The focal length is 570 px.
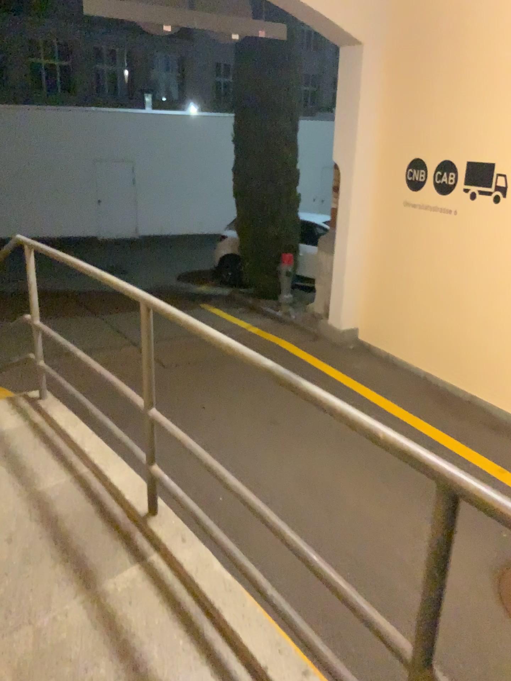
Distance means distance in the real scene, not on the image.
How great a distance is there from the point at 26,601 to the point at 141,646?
45 cm

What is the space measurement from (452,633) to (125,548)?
6.33 ft

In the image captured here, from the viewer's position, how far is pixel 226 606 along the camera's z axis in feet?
6.23

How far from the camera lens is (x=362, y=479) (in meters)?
4.18

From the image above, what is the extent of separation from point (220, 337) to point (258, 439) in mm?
3291

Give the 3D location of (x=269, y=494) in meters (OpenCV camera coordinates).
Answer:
(0.10, 1.15, 4.06)

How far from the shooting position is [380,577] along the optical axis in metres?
3.23

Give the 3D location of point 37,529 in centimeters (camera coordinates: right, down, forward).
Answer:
(-85, 77, 223)

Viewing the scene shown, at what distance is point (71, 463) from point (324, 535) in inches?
68.8

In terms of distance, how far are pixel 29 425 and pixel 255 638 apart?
1783 millimetres

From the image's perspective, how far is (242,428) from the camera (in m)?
4.92

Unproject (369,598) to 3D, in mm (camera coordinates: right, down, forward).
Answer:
(615, 1413, 3041)

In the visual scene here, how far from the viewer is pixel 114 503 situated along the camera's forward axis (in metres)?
2.40

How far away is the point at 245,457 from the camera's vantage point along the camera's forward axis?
4.54 meters

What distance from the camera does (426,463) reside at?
1.03 metres

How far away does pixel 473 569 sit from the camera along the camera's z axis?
349 centimetres

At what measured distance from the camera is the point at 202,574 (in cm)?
204
